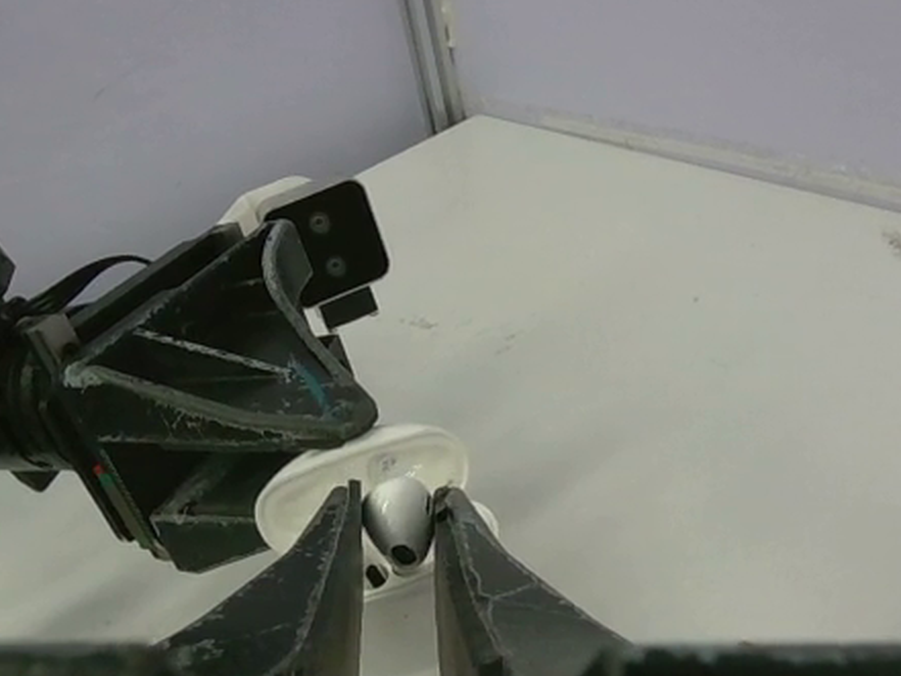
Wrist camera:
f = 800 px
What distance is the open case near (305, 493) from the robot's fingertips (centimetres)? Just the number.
3.0

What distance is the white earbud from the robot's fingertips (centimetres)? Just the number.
0.9

